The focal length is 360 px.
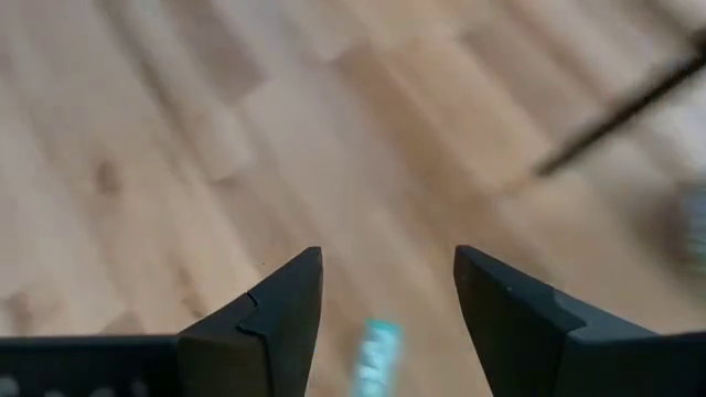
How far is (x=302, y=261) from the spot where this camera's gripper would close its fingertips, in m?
0.030

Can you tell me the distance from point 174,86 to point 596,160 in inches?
13.02

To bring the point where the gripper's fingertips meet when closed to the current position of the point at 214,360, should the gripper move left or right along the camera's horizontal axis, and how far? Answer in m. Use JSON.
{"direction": "left", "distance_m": 0.028}

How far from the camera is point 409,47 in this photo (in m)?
0.282

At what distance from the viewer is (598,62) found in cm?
26.6

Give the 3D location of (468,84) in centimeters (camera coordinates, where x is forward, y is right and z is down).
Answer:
(27.2, 8.2, -8.8)

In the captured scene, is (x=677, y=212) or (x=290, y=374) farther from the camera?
(x=677, y=212)

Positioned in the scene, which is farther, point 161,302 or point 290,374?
point 161,302

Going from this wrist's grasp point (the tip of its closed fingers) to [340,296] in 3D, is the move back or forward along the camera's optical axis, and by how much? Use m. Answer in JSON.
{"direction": "forward", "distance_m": 0.141}

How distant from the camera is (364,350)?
241mm

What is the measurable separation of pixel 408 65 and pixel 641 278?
221 mm

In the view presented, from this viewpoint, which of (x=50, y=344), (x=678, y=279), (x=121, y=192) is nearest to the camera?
(x=50, y=344)

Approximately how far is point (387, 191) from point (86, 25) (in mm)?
307

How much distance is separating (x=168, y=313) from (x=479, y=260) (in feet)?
0.810

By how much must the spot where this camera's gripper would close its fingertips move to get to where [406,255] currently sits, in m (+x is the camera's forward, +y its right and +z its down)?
(0.142, 0.022, 0.021)

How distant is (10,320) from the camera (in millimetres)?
267

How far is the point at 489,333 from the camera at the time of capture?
0.084m

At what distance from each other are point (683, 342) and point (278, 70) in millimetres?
295

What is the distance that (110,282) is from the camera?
0.266 m

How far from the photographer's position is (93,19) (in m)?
0.315

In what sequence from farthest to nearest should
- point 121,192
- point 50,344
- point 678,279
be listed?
point 121,192, point 678,279, point 50,344

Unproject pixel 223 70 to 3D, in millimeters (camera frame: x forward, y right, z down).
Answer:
(293, -113, -107)

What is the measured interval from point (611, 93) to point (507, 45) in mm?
83

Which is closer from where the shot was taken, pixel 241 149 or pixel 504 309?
pixel 504 309

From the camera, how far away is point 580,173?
9.92 inches

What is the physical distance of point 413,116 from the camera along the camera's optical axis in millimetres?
271

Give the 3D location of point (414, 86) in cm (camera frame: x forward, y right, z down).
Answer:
(27.5, 4.1, -8.7)
